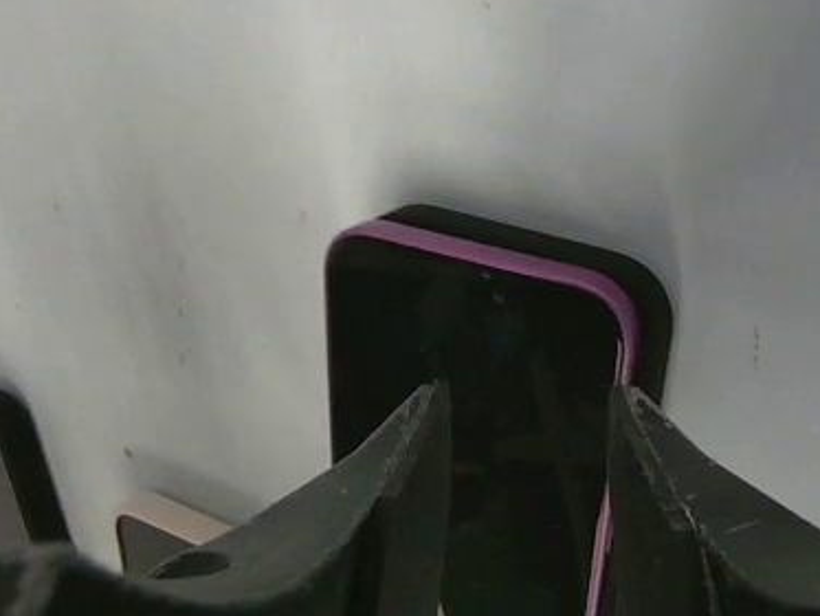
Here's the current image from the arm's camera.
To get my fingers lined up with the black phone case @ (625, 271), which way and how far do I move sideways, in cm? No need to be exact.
right 2 centimetres
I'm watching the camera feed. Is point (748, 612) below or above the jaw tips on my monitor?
below
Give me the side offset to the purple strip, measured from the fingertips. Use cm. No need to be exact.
left 3 centimetres
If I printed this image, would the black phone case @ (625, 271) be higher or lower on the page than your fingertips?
higher
